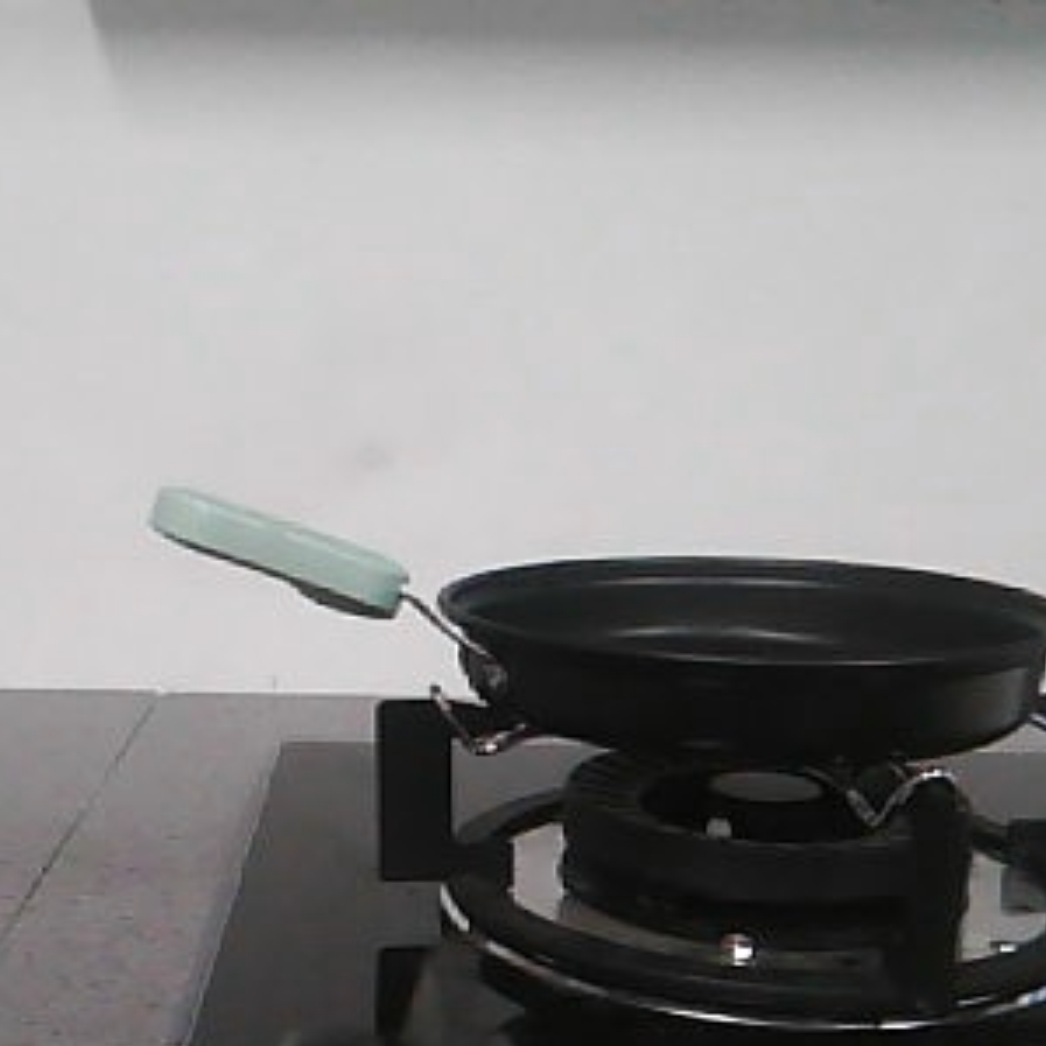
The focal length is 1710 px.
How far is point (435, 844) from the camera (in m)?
0.459
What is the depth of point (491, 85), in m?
0.674
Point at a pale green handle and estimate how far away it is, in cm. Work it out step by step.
Pixel: (355, 578)
Opposite edges: (156, 506), (399, 597)
Size in the image = √((399 − 156)² + (597 − 506)²) = 259 px
Real size ≈ 6.2 cm
Distance from the camera = focal length × real size / size in the image = 1710 × 6.2 / 259 = 40.9 cm
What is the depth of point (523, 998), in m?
0.415
